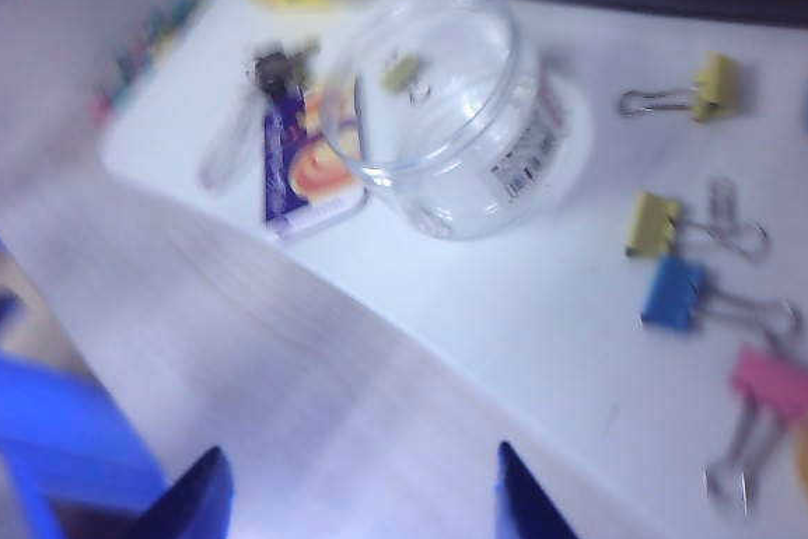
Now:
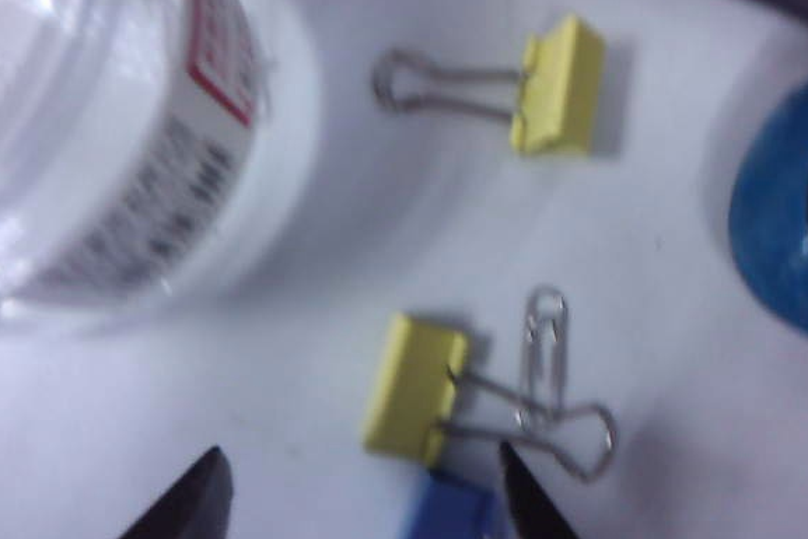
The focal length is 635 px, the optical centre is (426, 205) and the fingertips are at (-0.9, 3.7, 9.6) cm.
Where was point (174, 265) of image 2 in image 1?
[532, 184]
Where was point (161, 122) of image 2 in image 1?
[532, 111]
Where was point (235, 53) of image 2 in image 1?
[555, 96]
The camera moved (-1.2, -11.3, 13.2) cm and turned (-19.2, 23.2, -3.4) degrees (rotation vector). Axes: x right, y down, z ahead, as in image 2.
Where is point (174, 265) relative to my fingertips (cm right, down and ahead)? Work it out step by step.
In image 1: (532, 184)
Lens distortion: small
With the camera's turn undone = (532, 184) rotated by (19.2, -23.2, 3.4) degrees = (275, -46)
Parallax in y = -46 − 265 = -311 px
Pixels from centre = -46 − 205 = -251 px
Depth = (focal length × move down − pixels from centre × move ahead) / parallax = (635 × (-11.3) − (-251) × 13.2) / (-311) = (-7175.5 − (-3313.2)) / (-311) = -3862.3 / (-311) = 12.4 cm
Right of the camera = (x − centre x) × depth / focal length = (174 − 426) × 12.4 / 635 = -4.9 cm
Down from the camera = (y − centre y) × depth / focal length = (265 − 205) × 12.4 / 635 = 1.2 cm
From the fingertips = (right, down, depth) − fingertips = (-4.9, 1.2, 12.4) − (-0.9, 3.7, 9.6) = (-4.0, -2.5, 2.8) cm
Would closing now pinch that exact spot? no
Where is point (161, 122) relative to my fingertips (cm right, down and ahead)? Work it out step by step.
In image 1: (532, 111)
Lens distortion: small
With the camera's turn undone = (532, 111) rotated by (19.2, -23.2, 3.4) degrees = (279, -134)
Parallax in y = -134 − 122 = -256 px
Pixels from centre = -134 − 205 = -339 px
Depth = (focal length × move down − pixels from centre × move ahead) / parallax = (635 × (-11.3) − (-339) × 13.2) / (-256) = (-7175.5 − (-4474.8)) / (-256) = -2700.7 / (-256) = 10.5 cm
Right of the camera = (x − centre x) × depth / focal length = (161 − 426) × 10.5 / 635 = -4.4 cm
Down from the camera = (y − centre y) × depth / focal length = (122 − 205) × 10.5 / 635 = -1.4 cm
From the fingertips = (right, down, depth) − fingertips = (-4.4, -1.4, 10.5) − (-0.9, 3.7, 9.6) = (-3.5, -5.1, 0.9) cm
Would closing now pinch that exact spot? no
